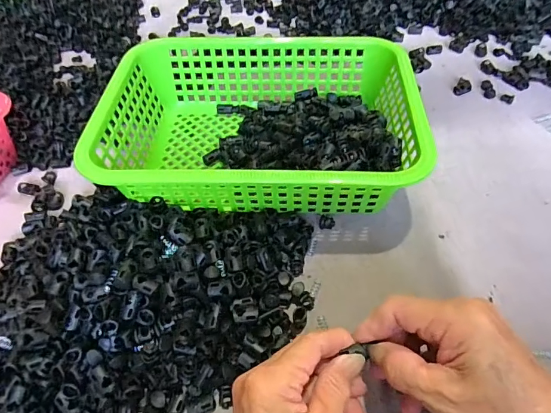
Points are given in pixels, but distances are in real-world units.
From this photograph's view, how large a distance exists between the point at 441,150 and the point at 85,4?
58.7cm

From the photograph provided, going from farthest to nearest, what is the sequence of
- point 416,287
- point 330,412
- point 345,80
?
point 345,80 → point 416,287 → point 330,412

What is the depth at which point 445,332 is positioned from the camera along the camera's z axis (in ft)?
0.729

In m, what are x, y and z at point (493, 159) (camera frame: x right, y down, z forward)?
(0.230, -0.050, 0.430)

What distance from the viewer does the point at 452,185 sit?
41.0 cm

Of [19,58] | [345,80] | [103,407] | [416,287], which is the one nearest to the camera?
[103,407]

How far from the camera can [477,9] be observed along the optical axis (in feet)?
1.960

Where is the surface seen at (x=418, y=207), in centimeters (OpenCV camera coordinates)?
(13.8, 0.1, 39.2)

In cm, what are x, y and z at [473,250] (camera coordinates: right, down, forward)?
(17.3, 3.8, 35.6)

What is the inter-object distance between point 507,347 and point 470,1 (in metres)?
0.568

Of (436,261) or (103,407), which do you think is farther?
(436,261)

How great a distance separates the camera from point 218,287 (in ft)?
1.007

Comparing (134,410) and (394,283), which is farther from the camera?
(394,283)

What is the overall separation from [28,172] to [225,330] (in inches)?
12.40

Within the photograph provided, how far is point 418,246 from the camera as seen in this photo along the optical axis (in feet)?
1.188

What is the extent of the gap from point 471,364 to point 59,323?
275mm

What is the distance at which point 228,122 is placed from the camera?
1.583ft

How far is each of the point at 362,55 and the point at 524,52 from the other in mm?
263

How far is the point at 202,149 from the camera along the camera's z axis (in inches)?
17.99

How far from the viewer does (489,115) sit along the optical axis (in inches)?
18.72

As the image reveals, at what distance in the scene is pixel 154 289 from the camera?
30.3 cm

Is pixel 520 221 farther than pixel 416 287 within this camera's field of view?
Yes

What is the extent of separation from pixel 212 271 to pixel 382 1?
51.7cm
